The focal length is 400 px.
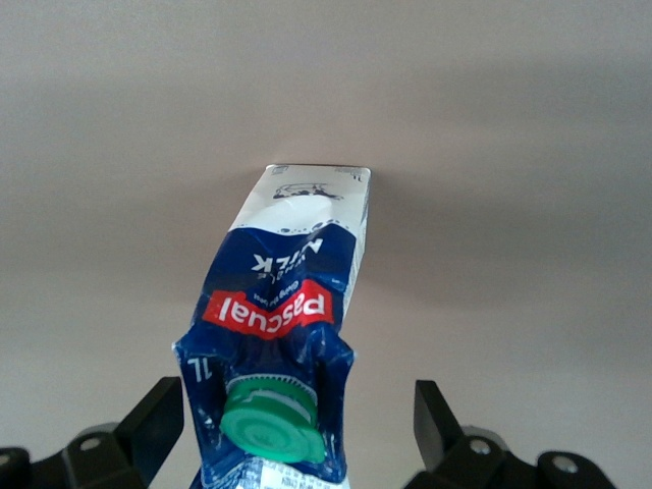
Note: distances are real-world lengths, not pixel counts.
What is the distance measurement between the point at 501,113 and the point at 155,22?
22.6 centimetres

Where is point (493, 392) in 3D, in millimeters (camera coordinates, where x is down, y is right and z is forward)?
(140, 158, 374)

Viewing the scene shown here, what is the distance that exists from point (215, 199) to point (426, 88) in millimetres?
169

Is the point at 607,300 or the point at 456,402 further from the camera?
the point at 456,402

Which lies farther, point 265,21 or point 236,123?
point 236,123

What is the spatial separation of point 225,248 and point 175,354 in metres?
0.061

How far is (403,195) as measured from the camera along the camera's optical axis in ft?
0.933

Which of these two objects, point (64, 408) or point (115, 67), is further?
point (64, 408)

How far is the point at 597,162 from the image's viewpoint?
0.261 m

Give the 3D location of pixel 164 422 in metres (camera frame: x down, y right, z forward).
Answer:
(0.060, -0.056, 0.133)

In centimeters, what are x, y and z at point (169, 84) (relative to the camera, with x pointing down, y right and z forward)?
(-10.8, -10.6, 26.1)

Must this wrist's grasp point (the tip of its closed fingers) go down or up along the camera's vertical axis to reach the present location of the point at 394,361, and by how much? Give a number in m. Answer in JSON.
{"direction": "down", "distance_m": 0.047}

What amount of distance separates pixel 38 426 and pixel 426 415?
53.3cm

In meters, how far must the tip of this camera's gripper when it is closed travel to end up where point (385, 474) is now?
0.364

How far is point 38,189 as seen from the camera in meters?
0.309

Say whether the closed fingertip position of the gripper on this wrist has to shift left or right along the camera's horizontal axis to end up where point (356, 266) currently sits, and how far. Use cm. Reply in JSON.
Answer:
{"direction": "right", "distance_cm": 2.4}

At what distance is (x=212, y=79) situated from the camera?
25.7cm

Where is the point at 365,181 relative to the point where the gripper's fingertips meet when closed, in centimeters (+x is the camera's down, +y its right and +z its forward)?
(-10.1, 3.4, 9.0)

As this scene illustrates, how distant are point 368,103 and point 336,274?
5.79 inches

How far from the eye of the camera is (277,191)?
0.221 meters

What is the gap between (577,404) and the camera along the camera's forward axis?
0.373 meters

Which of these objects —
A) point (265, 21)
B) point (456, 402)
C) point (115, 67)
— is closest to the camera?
point (265, 21)

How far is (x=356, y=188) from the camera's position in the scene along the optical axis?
0.758ft

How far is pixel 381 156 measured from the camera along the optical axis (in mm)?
272

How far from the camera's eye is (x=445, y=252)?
304mm

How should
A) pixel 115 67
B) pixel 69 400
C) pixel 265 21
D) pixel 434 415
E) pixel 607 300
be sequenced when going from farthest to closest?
pixel 69 400
pixel 607 300
pixel 115 67
pixel 265 21
pixel 434 415

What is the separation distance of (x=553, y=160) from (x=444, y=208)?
0.253ft
